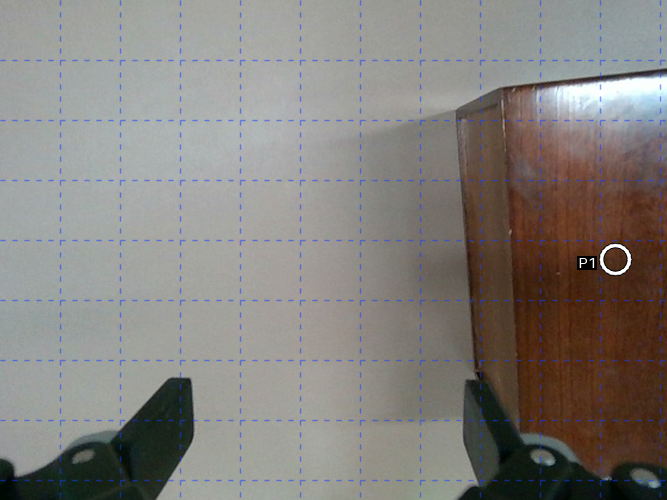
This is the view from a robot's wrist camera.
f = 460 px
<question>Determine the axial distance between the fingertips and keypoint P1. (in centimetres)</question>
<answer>21.1</answer>
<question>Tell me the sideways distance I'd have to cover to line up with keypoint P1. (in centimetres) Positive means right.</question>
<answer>21.9</answer>
